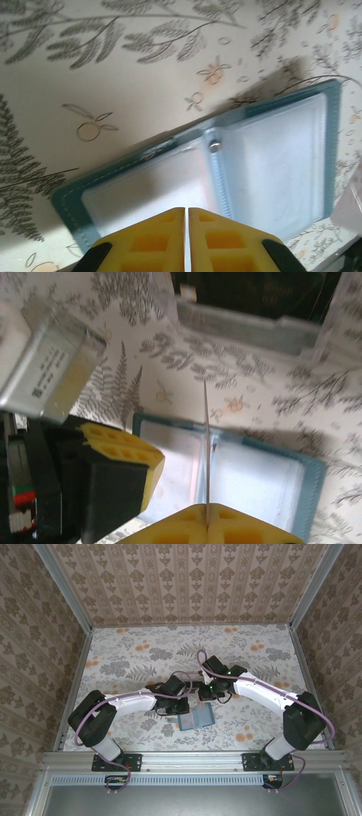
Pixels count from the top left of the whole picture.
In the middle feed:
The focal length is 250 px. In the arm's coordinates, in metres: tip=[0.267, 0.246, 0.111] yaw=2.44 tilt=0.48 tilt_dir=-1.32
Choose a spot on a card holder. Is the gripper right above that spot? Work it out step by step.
Card holder: at (258, 478)
Where the gripper would land: (253, 451)
Offset right in the picture ~ 0.003 m
Offset up in the picture ~ -0.021 m
Picture right, in the arm's axes = (cos(yaw), sin(yaw)) = (cos(2.44), sin(2.44)) = (-0.764, 0.645)
Picture up, in the arm's axes = (-sin(yaw), cos(yaw)) = (-0.645, -0.764)
Move = offset right * picture right + offset up * picture up = 0.003 * (-0.764, 0.645) + (-0.021) * (-0.645, -0.764) = (0.011, 0.018) m
New position = tip + move = (0.267, 0.246) + (0.011, 0.018) = (0.278, 0.264) m
Distance to move = sqrt(0.011**2 + 0.018**2) = 0.021 m
Lined up (within 0.02 m)? 0.021 >= 0.02, so no
